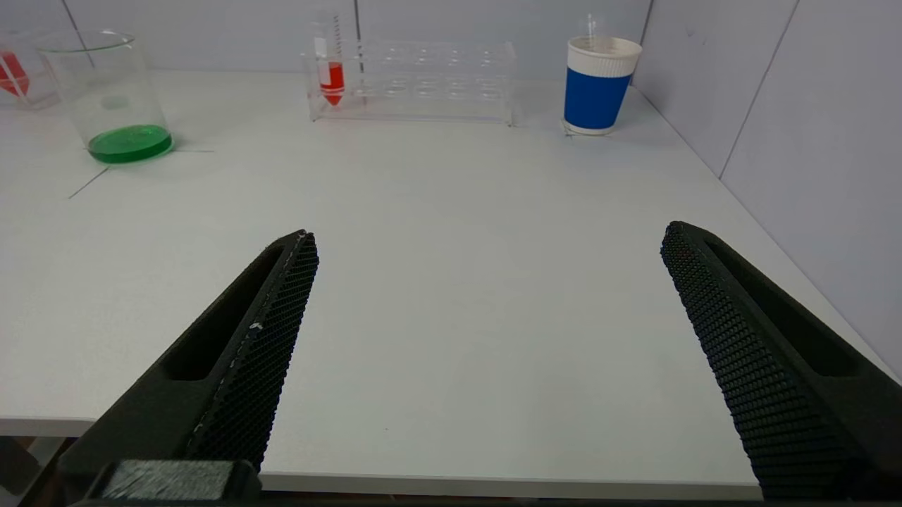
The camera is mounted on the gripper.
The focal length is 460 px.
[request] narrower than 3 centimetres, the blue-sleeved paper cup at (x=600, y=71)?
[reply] No.
